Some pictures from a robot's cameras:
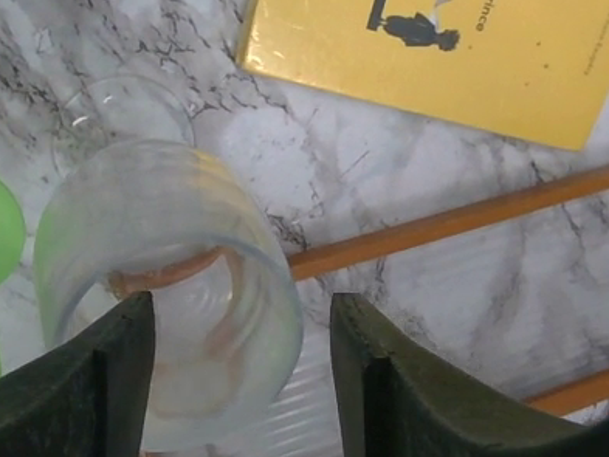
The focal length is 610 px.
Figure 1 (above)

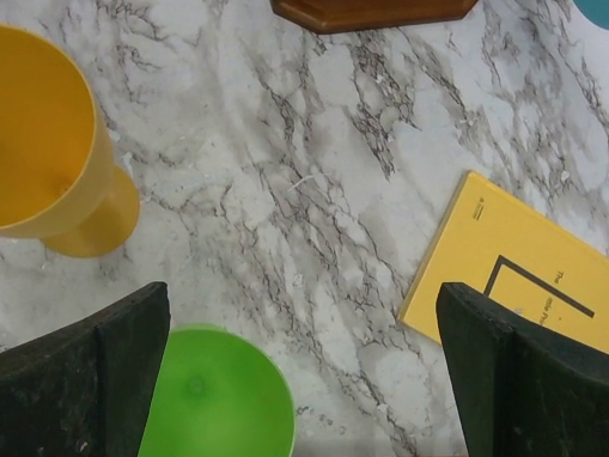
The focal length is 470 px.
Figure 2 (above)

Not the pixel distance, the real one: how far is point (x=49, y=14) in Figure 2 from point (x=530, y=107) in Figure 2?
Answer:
I get 42.5 cm.
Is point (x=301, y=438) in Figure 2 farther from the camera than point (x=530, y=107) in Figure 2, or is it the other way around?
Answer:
Point (x=530, y=107) in Figure 2 sits farther back.
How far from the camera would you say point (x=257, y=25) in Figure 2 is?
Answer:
Approximately 40.0 cm.
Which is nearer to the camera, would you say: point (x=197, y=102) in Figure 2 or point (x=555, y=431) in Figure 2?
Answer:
It looks like point (x=555, y=431) in Figure 2 is nearer.
